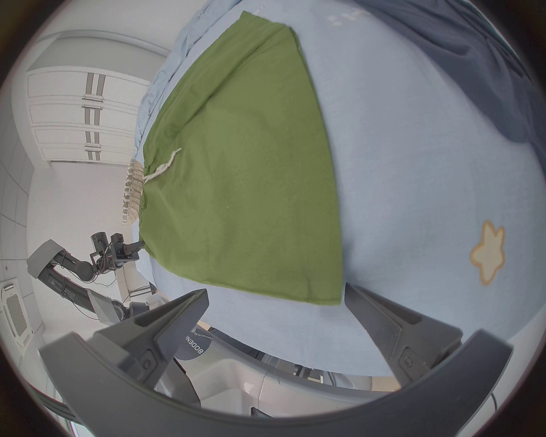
- Which is closer: point x=317, y=310, point x=188, y=214?
- It's point x=317, y=310.
- Compute the depth of point x=335, y=273 in camera coordinates.
- Estimated at 3.6 inches.
- What distance is point x=328, y=118 from the camera at?
- That's 3.5 inches.
- I want to know how far point x=297, y=192 is from the camera.
- Around 4.0 inches.
- How far is it from point x=377, y=110 over to point x=188, y=214?
- Best guess: 9.1 inches.
- Point x=328, y=118 is how far from point x=323, y=162?
- Estimated: 1.4 inches.
